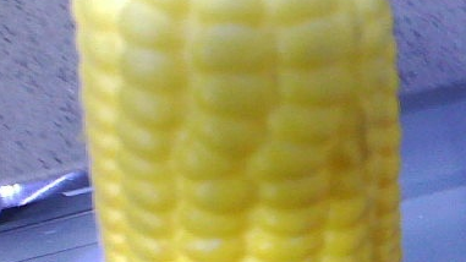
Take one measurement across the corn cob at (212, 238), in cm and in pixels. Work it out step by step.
Physical size ≈ 4.4 cm
Edges: (101, 240), (400, 236)
Size in the image = √((400 - 101)² + (240 - 236)²) = 299 px
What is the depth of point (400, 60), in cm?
26.2
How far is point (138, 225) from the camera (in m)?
0.08
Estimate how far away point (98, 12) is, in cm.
7.0
